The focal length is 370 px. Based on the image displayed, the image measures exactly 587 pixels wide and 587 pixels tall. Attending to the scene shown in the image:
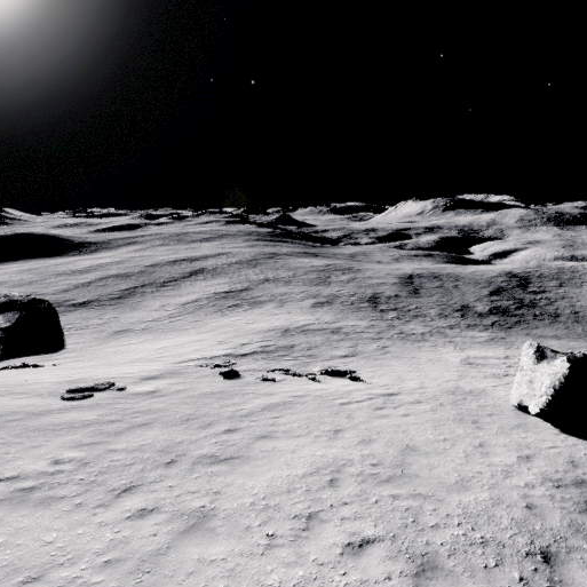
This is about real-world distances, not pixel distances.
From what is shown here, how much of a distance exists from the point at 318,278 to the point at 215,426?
54190 millimetres

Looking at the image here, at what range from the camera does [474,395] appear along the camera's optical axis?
1557 centimetres

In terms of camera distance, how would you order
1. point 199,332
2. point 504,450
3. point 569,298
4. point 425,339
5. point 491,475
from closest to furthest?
point 491,475 < point 504,450 < point 425,339 < point 199,332 < point 569,298

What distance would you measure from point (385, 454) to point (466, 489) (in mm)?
2128

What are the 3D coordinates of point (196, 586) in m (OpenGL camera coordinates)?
(-1.45, -4.41, -5.95)

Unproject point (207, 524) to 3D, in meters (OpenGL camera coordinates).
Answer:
(-1.59, -4.33, -7.31)

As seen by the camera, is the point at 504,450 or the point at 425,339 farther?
the point at 425,339

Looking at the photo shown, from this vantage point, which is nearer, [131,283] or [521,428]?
[521,428]

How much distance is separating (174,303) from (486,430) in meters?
51.0

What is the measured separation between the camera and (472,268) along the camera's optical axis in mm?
72938

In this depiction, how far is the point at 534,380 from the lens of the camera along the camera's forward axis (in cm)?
1248

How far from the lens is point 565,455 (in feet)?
32.4

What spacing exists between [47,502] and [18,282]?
90621 mm

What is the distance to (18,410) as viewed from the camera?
13957 mm

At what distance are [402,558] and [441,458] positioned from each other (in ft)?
12.8

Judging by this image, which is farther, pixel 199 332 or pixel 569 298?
pixel 569 298

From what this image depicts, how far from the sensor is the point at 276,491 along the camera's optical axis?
8355 millimetres

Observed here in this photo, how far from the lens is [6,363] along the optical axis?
101 ft

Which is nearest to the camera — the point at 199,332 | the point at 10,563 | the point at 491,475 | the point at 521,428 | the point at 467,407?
the point at 10,563

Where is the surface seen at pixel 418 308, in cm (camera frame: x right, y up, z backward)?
(1608, -189, -4668)

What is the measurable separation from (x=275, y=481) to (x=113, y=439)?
17.4ft

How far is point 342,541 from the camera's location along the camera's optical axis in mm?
6854

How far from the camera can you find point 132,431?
38.5 ft
